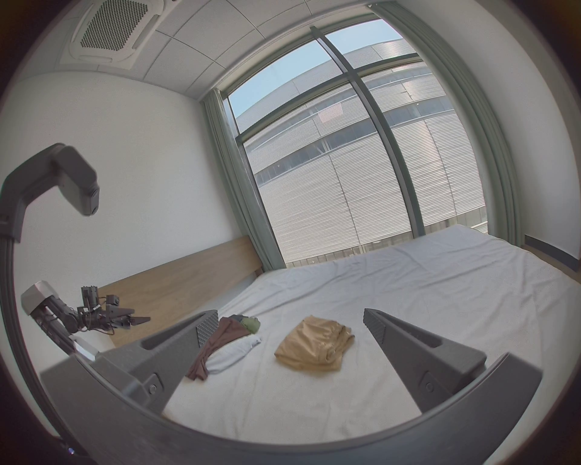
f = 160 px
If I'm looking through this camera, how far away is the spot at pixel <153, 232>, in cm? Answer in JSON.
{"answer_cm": 93.3}

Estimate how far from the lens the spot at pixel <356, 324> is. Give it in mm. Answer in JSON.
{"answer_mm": 531}

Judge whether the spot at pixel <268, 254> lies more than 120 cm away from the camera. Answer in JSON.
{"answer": true}

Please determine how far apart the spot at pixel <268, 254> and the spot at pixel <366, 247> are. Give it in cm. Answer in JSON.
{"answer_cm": 99.1}

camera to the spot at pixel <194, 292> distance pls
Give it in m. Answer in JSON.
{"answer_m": 1.013}

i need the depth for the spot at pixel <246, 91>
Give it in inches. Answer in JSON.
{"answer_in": 63.3}

